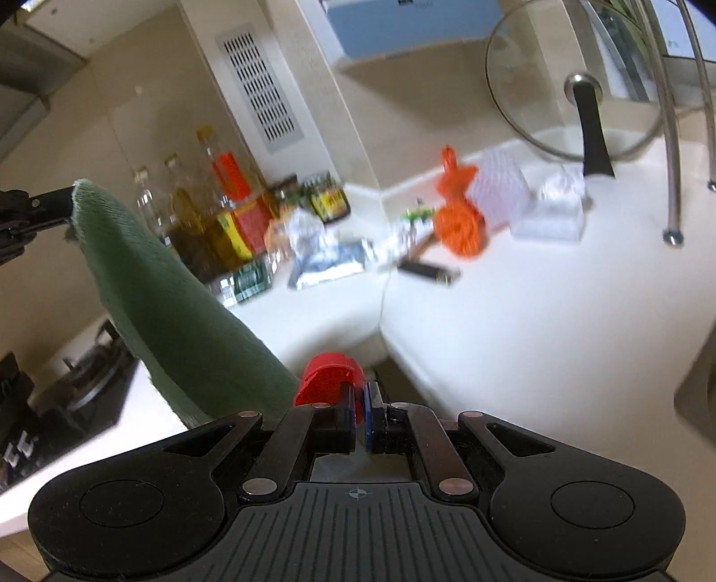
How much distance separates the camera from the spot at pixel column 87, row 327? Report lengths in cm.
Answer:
about 74.6 centimeters
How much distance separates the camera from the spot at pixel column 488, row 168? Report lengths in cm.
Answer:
about 37.8 centimeters
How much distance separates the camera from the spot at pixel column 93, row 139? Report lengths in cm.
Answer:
about 56.6 centimeters
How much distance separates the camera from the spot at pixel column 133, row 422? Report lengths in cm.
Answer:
about 35.6 centimeters
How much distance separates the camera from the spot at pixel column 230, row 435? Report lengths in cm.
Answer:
about 7.7 centimeters
